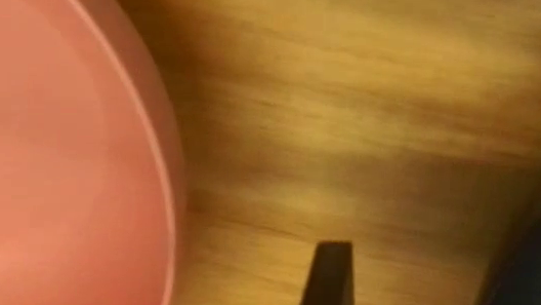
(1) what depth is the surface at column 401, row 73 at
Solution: 22.6 centimetres
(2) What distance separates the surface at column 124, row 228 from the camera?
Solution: 24.9 centimetres
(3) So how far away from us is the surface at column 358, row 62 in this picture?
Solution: 22.7 centimetres
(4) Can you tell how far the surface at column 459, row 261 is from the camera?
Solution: 24.4 centimetres
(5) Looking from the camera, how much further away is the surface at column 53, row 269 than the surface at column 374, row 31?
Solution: 4.3 centimetres
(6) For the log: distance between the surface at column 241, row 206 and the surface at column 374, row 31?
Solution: 7.3 centimetres
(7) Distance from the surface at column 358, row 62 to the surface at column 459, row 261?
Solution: 7.5 centimetres
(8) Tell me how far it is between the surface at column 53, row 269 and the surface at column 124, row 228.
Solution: 3.4 centimetres
